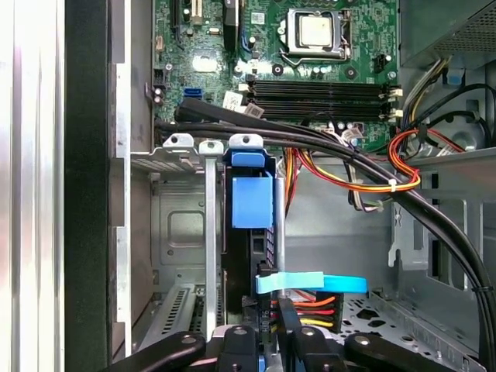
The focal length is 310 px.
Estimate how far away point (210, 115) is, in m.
0.235
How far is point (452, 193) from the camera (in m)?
0.242
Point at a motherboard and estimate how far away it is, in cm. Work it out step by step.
Pixel: (302, 60)
Edges: (153, 74), (396, 74)
Size in pixels = 396 - 153 = 243 px
True size ≈ 24.4 cm
Depth = focal length * true size / size in pixels = 310 * 24.4 / 243 = 31.1 cm
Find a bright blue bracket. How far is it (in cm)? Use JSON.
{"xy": [319, 282], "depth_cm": 15.4}
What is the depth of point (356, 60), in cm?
31.3
